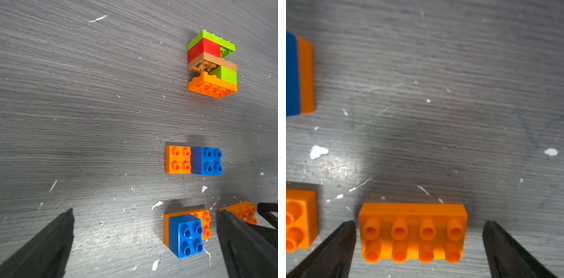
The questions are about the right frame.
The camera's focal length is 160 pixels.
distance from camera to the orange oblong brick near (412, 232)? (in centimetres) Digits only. 9.0
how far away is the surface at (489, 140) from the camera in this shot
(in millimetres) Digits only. 89
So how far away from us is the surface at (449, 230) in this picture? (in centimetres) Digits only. 8.7
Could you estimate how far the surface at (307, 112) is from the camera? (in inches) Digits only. 3.0
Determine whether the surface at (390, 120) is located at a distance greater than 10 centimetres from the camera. No.
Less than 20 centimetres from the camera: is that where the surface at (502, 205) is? Yes.
